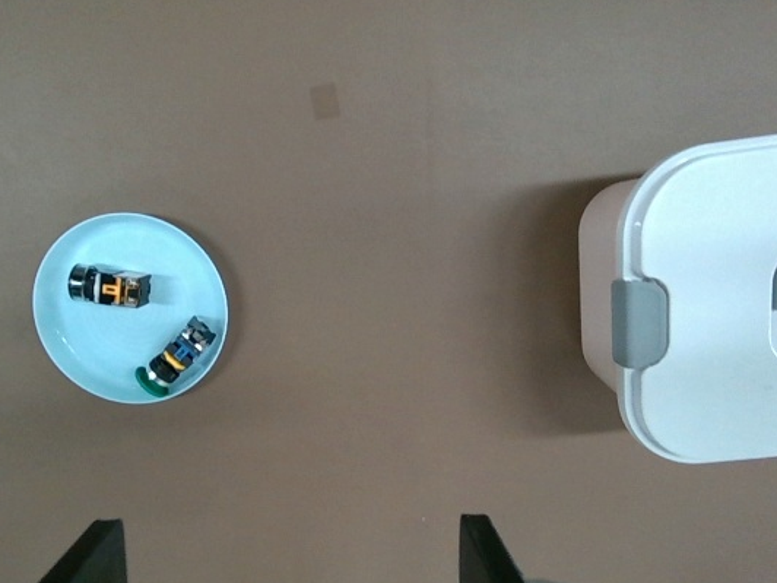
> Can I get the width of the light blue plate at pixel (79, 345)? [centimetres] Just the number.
18.9
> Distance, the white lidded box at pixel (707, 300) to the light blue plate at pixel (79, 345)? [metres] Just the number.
0.545
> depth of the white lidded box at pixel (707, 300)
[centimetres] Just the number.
40.0
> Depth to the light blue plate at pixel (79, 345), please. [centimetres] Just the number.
56.1
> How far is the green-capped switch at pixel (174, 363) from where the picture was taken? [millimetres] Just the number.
528
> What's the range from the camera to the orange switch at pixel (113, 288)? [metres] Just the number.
0.515
